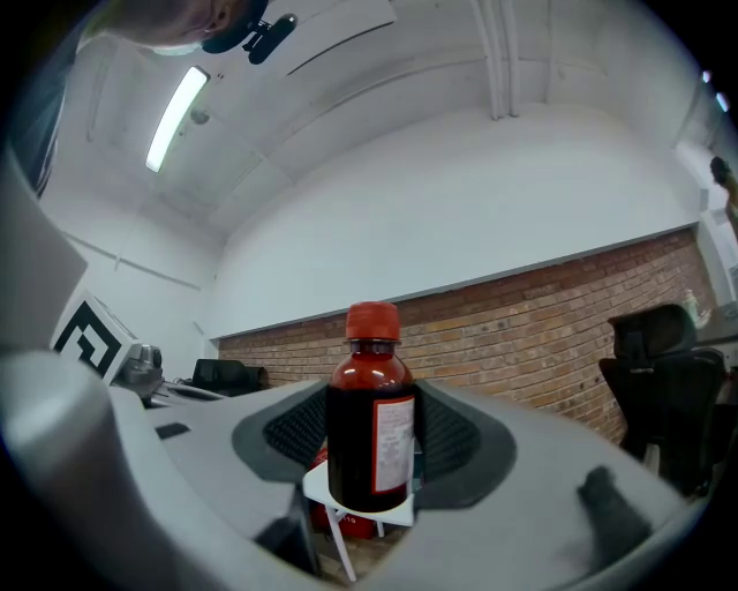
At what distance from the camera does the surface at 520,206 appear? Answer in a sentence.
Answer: It's 0.718m away.
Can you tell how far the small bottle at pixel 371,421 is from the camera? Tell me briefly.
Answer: Estimated at 0.081m.
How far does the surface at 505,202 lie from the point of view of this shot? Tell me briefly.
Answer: Maybe 0.760m.
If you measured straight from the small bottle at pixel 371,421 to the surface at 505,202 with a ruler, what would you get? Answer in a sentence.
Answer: The distance is about 1.162m.
